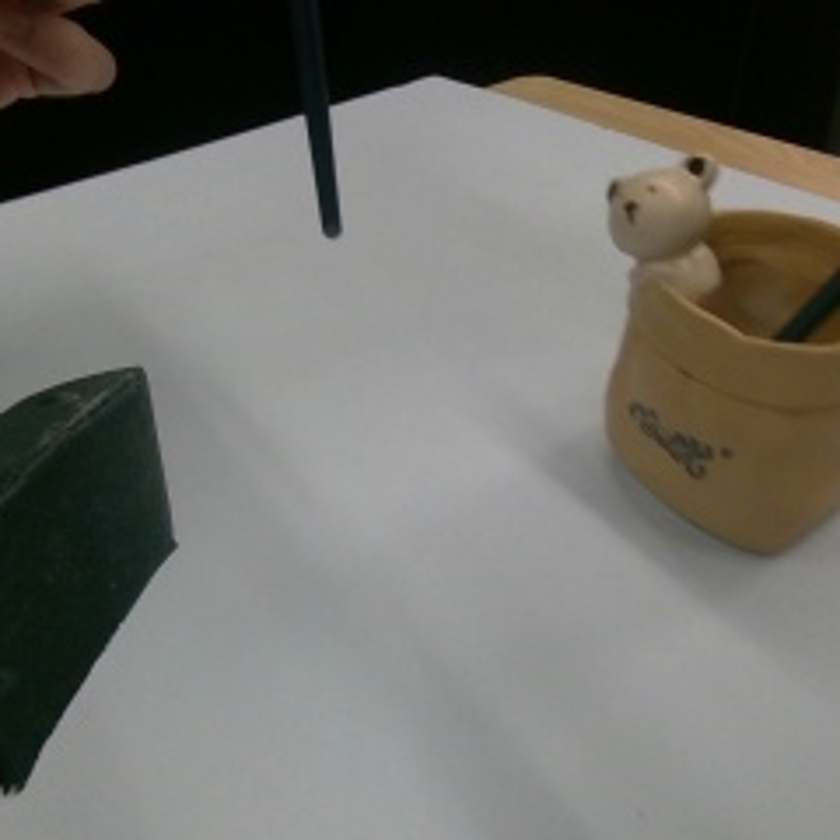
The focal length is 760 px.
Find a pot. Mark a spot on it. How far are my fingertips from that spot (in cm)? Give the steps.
Where the fingertips would meet: at (559, 463), depth ≈ 11.2 cm
Pot: at (757, 397), depth ≈ 19.1 cm
Forward = object depth - fingertip depth = 19.1 - 11.2 = 7.9 cm
Right of the fingertips ≈ 5.6 cm
Down from the fingertips ≈ -1.2 cm
Distance = sqrt(forward^2 + right^2 + down^2) = sqrt(7.9^2 + 5.6^2 + (-1.2)^2) = 9.8 cm
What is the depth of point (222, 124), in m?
1.124
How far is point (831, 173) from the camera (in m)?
0.473
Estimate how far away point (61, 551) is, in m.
0.070
